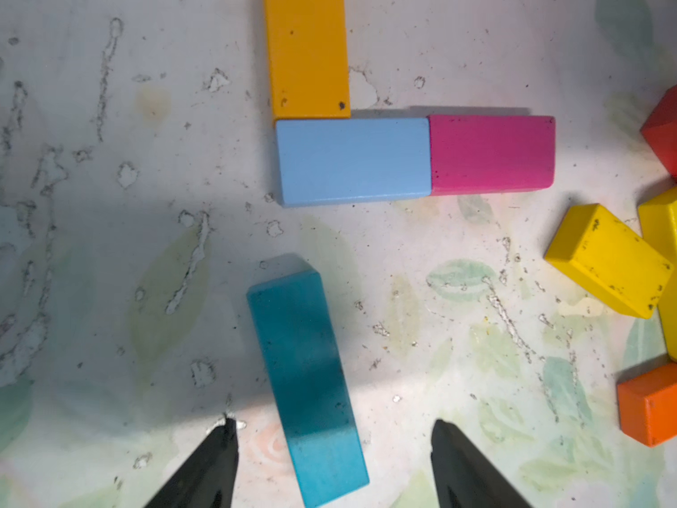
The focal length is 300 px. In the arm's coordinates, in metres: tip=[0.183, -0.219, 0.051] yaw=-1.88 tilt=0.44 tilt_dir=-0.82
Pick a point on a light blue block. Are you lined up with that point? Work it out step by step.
Light blue block: at (344, 159)
Where the gripper would land: (323, 382)
Offset right in the picture ≈ 0.009 m
Offset up in the picture ≈ 0.081 m
Picture right, in the arm's axes = (cos(yaw), sin(yaw)) = (cos(-1.88), sin(-1.88)) = (-0.304, -0.953)
Picture up, in the arm's axes = (-sin(yaw), cos(yaw)) = (0.953, -0.304)
Move = offset right × picture right + offset up × picture up = 0.009 × (-0.304, -0.953) + 0.081 × (0.953, -0.304) = (0.074, -0.033) m
Target = tip + move = (0.183, -0.219) + (0.074, -0.033) = (0.257, -0.252) m
Length of the move = √(0.074² + (-0.033)²) = 0.081 m
Lined up (within 0.02 m)? 0.081 ≥ 0.02, so no
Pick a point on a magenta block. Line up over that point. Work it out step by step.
Magenta block: at (491, 154)
Where the gripper would land: (323, 382)
Offset right in the picture ≈ 0.071 m
Offset up in the picture ≈ 0.085 m
Picture right, in the arm's axes = (cos(yaw), sin(yaw)) = (cos(-1.88), sin(-1.88)) = (-0.304, -0.953)
Picture up, in the arm's axes = (-sin(yaw), cos(yaw)) = (0.953, -0.304)
Move = offset right × picture right + offset up × picture up = 0.071 × (-0.304, -0.953) + 0.085 × (0.953, -0.304) = (0.059, -0.094) m
Target = tip + move = (0.183, -0.219) + (0.059, -0.094) = (0.242, -0.313) m
Length of the move = √(0.059² + (-0.094)²) = 0.111 m
Lined up to begin with (within 0.02 m)? 0.111 ≥ 0.02, so no
